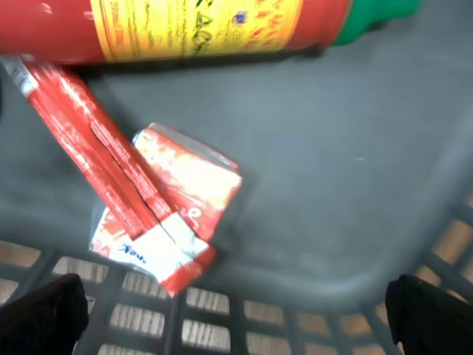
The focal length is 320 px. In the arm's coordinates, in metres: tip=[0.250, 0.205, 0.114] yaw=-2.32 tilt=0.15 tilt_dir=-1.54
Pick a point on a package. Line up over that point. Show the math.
Package: pixel (197, 174)
Where the gripper would land: (224, 198)
Offset right in the picture: about -0.013 m
Offset up in the picture: about 0.012 m
Picture right, in the arm's axes = (cos(yaw), sin(yaw)) = (cos(-2.32), sin(-2.32)) = (-0.681, -0.732)
Picture up, in the arm's axes = (-sin(yaw), cos(yaw)) = (0.732, -0.681)
Move = offset right * picture right + offset up * picture up = -0.013 * (-0.681, -0.732) + 0.012 * (0.732, -0.681) = (0.018, 0.001) m
New position = tip + move = (0.250, 0.205) + (0.018, 0.001) = (0.268, 0.206) m
Distance to move = sqrt(0.018^2 + 0.001^2) = 0.018 m
Already lined up (within 0.02 m)? 0.018 < 0.02, so yes
